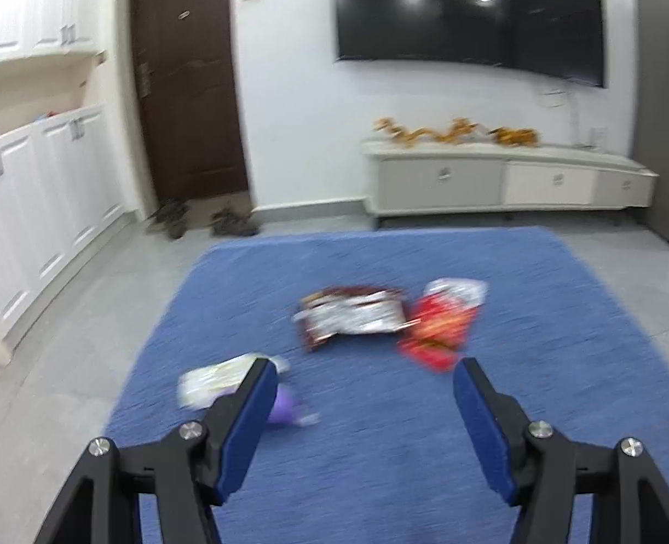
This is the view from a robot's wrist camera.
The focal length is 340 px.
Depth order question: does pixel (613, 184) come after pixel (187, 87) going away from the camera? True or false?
False
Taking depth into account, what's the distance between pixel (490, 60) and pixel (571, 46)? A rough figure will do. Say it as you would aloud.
Fifty-four centimetres
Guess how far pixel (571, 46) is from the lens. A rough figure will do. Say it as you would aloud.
One hundred fifteen centimetres
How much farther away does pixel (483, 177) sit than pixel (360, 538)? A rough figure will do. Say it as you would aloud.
One hundred twenty centimetres
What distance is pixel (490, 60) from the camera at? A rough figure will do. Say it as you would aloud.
One hundred twenty-six centimetres
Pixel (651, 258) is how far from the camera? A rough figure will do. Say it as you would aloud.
One hundred sixteen centimetres
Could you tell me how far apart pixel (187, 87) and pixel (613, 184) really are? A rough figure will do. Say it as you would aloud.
Two hundred seventy-three centimetres
